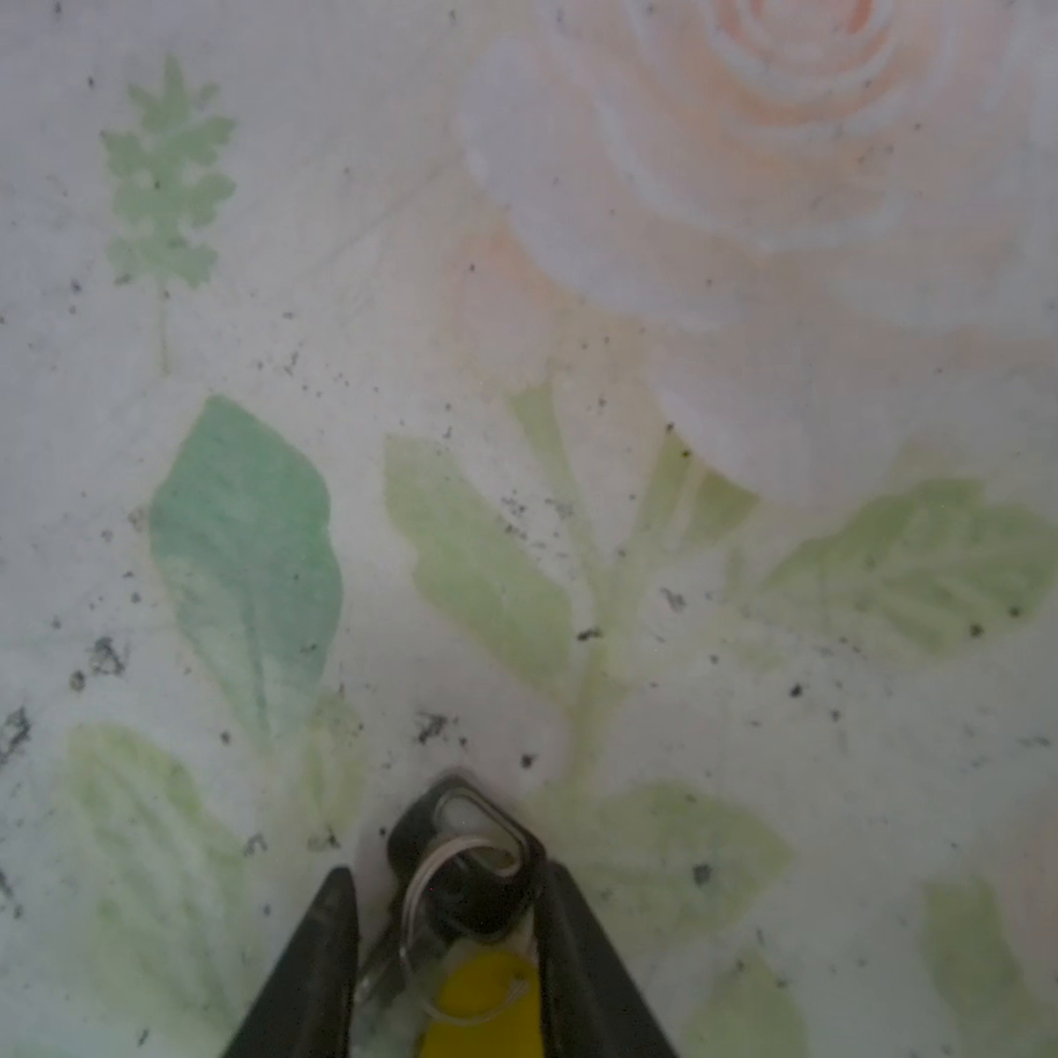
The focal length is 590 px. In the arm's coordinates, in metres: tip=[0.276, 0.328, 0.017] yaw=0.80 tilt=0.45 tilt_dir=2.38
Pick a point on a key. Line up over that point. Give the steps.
Key: at (468, 880)
Where the gripper would land: (438, 884)
Offset right in the image ≈ 0.005 m
Offset up in the image ≈ 0.001 m
Image right, in the arm's axes = (cos(yaw), sin(yaw)) = (cos(0.80), sin(0.80)) = (0.697, 0.717)
Image up, in the arm's axes = (-sin(yaw), cos(yaw)) = (-0.717, 0.697)
Move = offset right * image right + offset up * image up = 0.005 * (0.697, 0.717) + 0.001 * (-0.717, 0.697) = (0.003, 0.004) m
Goal = tip + move = (0.276, 0.328) + (0.003, 0.004) = (0.279, 0.332) m
Length of the move = sqrt(0.003^2 + 0.004^2) = 0.005 m
Lined up before the move (within 0.02 m)? 0.005 < 0.02, so yes
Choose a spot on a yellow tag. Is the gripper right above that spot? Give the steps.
Yellow tag: at (477, 994)
Where the gripper would land: (438, 884)
Offset right in the image ≈ 0.007 m
Offset up in the image ≈ -0.017 m
Image right, in the arm's axes = (cos(yaw), sin(yaw)) = (cos(0.80), sin(0.80)) = (0.697, 0.717)
Image up, in the arm's axes = (-sin(yaw), cos(yaw)) = (-0.717, 0.697)
Move = offset right * image right + offset up * image up = 0.007 * (0.697, 0.717) + (-0.017) * (-0.717, 0.697) = (0.017, -0.007) m
Goal = tip + move = (0.276, 0.328) + (0.017, -0.007) = (0.293, 0.321) m
Length of the move = sqrt(0.017^2 + (-0.007)^2) = 0.018 m
Lined up (within 0.02 m)? 0.018 < 0.02, so yes
